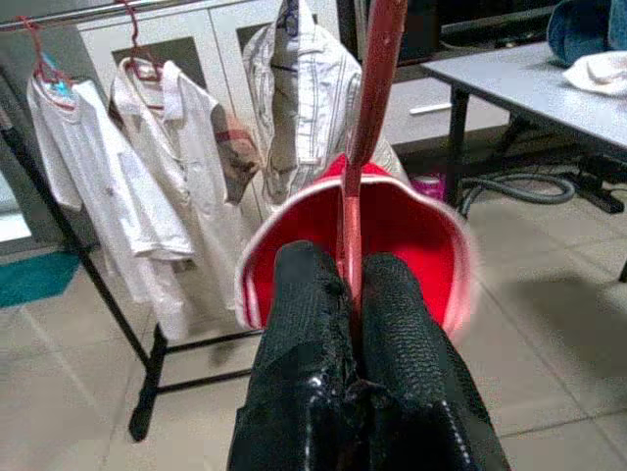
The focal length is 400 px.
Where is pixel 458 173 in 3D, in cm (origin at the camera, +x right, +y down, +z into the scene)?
(31.2, -12.4, 83.8)

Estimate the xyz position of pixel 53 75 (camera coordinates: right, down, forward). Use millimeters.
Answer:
(-461, -277, 697)

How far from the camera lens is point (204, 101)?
654mm

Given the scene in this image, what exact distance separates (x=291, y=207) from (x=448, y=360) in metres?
0.063

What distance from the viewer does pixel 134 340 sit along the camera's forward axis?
1011 mm

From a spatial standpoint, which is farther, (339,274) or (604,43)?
(604,43)

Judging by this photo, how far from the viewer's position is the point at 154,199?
0.703m

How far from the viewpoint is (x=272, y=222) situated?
116mm

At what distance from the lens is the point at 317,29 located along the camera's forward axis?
0.650 meters

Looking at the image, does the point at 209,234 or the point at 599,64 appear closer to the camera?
the point at 599,64

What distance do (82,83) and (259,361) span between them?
753 millimetres

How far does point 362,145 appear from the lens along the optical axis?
76 millimetres

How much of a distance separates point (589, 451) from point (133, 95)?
3.701ft

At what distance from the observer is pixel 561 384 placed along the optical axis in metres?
0.893

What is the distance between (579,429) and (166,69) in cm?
106.9

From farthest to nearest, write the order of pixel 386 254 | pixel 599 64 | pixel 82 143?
pixel 82 143, pixel 599 64, pixel 386 254

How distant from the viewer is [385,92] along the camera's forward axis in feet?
0.217

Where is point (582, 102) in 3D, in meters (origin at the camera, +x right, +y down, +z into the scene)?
(0.342, -0.163, 0.495)

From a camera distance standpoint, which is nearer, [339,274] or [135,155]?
[339,274]

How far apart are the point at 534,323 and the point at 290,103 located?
841mm

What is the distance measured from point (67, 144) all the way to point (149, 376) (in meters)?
0.629

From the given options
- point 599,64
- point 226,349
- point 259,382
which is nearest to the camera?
point 259,382

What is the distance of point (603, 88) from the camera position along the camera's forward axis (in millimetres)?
505
